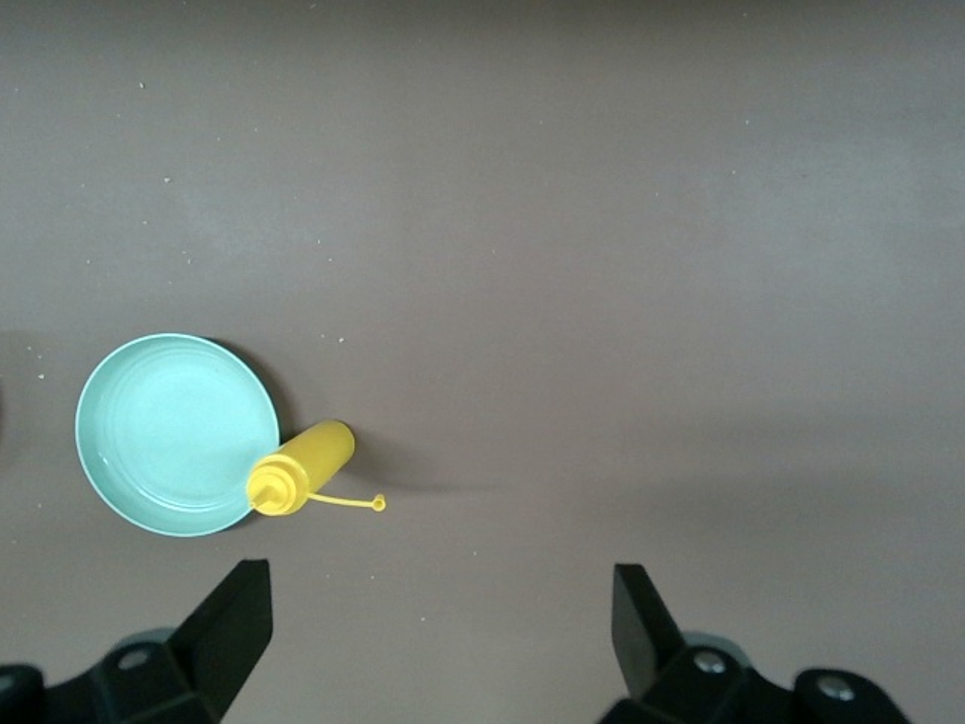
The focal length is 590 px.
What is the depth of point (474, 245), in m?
0.547
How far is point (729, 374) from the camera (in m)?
0.552
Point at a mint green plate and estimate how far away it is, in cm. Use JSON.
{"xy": [175, 415], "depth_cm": 56.8}
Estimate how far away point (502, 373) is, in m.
0.558
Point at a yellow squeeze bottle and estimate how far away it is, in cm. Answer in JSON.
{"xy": [290, 475], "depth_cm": 42.2}
